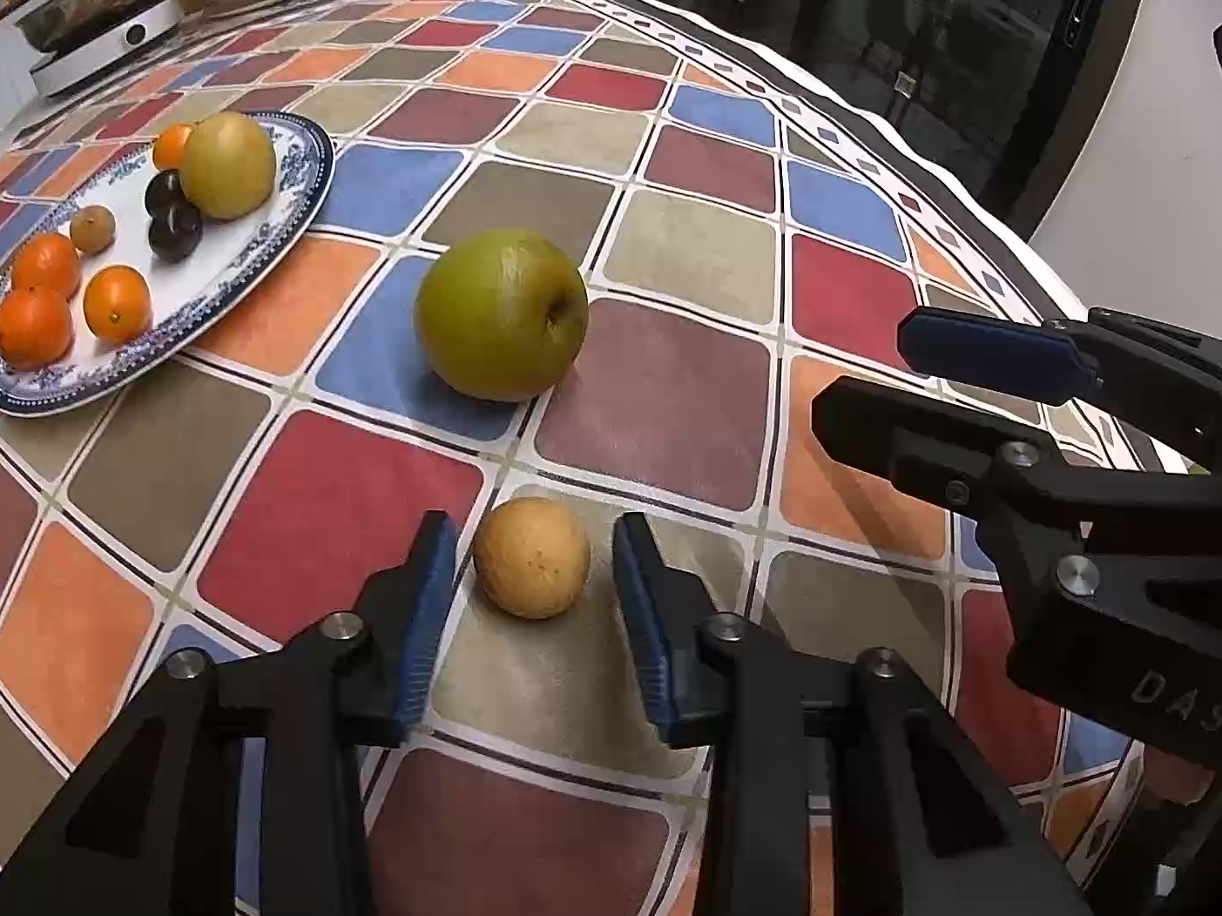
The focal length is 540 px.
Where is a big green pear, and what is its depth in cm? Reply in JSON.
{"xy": [502, 314], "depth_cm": 13.0}
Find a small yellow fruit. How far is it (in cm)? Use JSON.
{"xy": [531, 555], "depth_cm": 11.2}
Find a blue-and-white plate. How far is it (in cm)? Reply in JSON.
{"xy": [296, 184], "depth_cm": 21.1}
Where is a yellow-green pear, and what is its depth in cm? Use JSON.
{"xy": [228, 164], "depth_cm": 18.8}
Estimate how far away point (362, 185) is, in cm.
22.6
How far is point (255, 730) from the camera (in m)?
0.062
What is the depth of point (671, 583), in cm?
9.3
